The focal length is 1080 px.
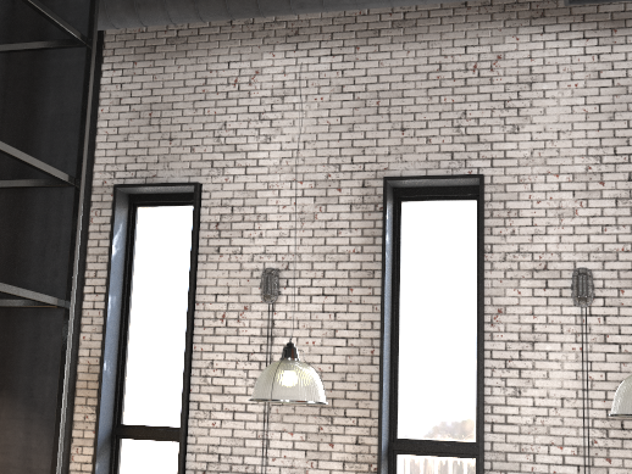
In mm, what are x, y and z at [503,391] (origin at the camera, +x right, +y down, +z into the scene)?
(1410, 1168, 8372)

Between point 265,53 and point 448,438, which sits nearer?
point 448,438

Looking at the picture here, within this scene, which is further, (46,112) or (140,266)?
(140,266)

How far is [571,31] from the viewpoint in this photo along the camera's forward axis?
28.7ft

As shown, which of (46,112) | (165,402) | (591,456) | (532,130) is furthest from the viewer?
(165,402)

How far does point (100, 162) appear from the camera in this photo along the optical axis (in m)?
9.62

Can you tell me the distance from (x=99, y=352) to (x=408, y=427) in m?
2.69

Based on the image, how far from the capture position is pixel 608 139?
852 centimetres

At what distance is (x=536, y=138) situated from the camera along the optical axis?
341 inches

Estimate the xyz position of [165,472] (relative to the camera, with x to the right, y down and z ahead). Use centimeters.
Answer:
(-129, 201, 926)

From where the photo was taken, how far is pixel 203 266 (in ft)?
30.1

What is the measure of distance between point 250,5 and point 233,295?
2.52 metres

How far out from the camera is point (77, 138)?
5.55 meters

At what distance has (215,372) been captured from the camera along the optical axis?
29.5 ft

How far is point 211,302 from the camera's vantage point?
9113 mm

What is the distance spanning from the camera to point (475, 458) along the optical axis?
8596 mm

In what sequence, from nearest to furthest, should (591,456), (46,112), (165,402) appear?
(46,112) < (591,456) < (165,402)

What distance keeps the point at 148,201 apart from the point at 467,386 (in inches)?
127

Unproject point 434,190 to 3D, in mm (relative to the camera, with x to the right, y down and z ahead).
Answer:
(977, -386, 9017)

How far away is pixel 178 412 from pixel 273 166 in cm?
227

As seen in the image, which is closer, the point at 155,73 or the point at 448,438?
the point at 448,438

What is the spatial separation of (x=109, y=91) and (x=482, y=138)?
3400 millimetres

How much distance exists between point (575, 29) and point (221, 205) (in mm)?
3234
